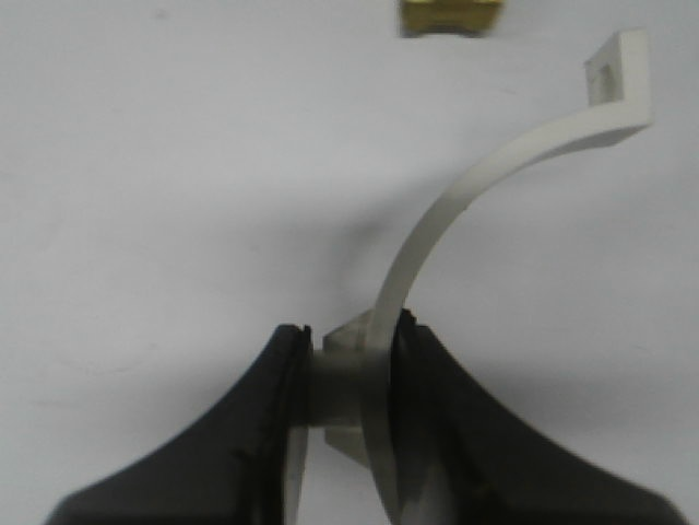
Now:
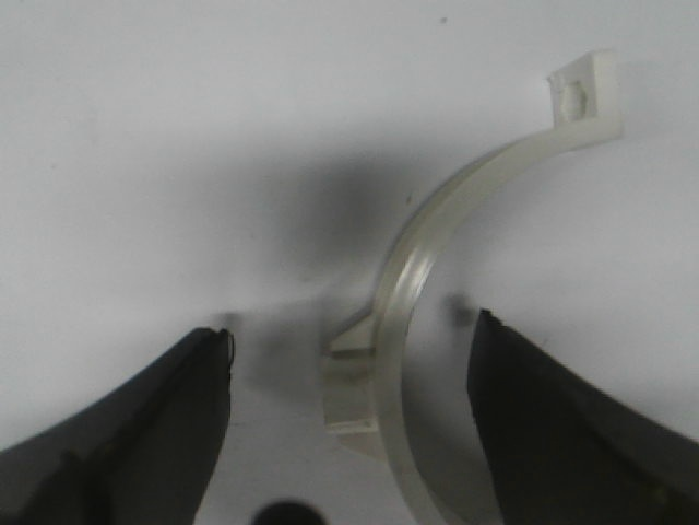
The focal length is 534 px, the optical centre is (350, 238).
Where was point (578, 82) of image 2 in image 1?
moved
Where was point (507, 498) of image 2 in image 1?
on the gripper
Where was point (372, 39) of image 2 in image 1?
out of view
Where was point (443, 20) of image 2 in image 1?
out of view
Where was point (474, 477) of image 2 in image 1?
out of view
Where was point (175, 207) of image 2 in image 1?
[613, 207]
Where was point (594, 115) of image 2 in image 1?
moved
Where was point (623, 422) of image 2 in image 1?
on the gripper
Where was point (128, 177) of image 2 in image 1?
[587, 186]
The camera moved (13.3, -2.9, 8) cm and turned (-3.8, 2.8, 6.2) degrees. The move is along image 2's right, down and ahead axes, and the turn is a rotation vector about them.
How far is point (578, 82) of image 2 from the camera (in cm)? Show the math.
In image 1: it moved, so can't triangulate
Estimated depth ≈ 13.1 cm
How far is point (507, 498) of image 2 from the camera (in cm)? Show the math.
In image 1: it moves with the camera, so can't triangulate
Estimated depth ≈ 10.3 cm
